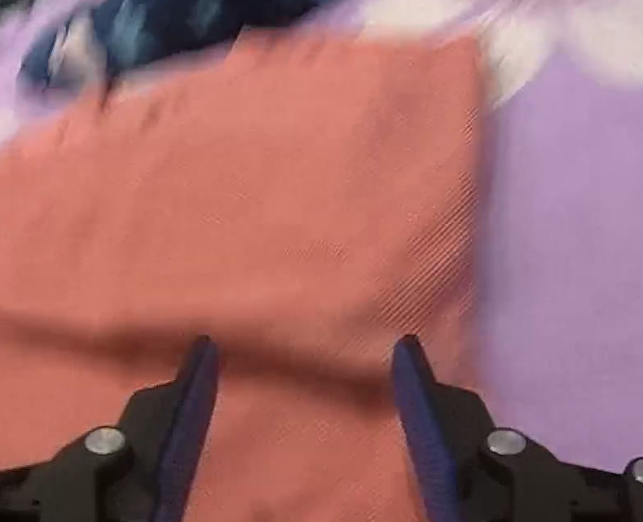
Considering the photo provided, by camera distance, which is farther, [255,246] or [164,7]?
[164,7]

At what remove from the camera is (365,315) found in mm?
166

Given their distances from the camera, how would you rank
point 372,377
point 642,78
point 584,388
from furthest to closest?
point 642,78
point 372,377
point 584,388

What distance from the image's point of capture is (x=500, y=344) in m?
0.150

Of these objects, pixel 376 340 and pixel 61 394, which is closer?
pixel 376 340

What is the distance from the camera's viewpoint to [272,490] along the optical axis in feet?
0.467

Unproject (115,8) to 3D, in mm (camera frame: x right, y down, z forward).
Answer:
(-171, -206, 349)

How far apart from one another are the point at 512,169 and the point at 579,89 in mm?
57

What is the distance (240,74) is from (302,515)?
0.228 metres

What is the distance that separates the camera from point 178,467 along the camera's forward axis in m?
0.082

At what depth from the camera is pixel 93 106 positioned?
31.1 cm

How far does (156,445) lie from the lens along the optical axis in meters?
0.081

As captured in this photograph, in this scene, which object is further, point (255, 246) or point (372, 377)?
point (255, 246)

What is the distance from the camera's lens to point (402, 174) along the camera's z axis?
0.634 feet

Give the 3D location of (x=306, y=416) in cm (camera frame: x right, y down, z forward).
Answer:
(-0.4, 5.0, 15.5)

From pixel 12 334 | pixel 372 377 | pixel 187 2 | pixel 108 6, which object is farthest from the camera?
pixel 108 6

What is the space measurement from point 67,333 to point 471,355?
169 mm

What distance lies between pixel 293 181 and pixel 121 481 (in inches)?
6.20

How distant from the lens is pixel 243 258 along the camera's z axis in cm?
19.5

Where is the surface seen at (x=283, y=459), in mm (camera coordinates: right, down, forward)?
(-12, 63, 148)

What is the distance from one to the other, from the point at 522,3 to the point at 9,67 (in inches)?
24.75

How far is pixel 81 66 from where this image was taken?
400mm

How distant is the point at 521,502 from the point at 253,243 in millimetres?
150
